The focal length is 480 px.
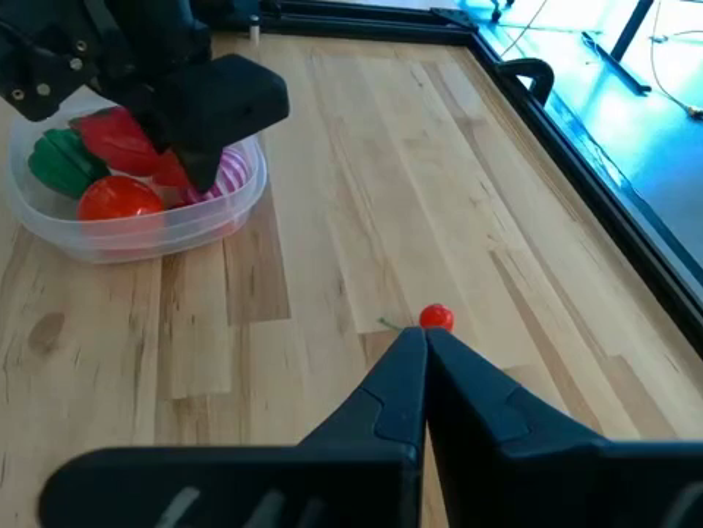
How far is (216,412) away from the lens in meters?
0.292

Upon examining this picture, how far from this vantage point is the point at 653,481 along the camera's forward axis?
35 mm

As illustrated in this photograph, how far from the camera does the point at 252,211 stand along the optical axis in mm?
415

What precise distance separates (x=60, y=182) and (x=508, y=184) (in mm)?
405

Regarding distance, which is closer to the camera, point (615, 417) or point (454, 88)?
point (615, 417)

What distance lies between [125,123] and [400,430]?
1.184 ft

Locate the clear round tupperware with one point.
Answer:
(126, 226)

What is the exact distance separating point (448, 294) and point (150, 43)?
264mm

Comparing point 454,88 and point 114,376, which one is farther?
point 454,88

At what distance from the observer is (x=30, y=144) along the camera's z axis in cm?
36.4

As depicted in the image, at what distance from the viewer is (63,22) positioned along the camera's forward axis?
0.760 feet

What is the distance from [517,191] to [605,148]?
2421mm

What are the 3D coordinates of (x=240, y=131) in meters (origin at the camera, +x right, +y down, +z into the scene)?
(-0.060, -0.073, 0.266)

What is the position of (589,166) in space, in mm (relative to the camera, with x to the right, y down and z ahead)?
(266, -109, 516)

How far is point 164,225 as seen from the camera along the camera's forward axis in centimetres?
33.1

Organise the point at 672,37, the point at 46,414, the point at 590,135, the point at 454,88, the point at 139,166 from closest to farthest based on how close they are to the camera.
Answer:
the point at 46,414
the point at 139,166
the point at 454,88
the point at 590,135
the point at 672,37

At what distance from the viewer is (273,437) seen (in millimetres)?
286

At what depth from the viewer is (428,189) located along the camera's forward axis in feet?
1.551

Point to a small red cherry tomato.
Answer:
[435,317]
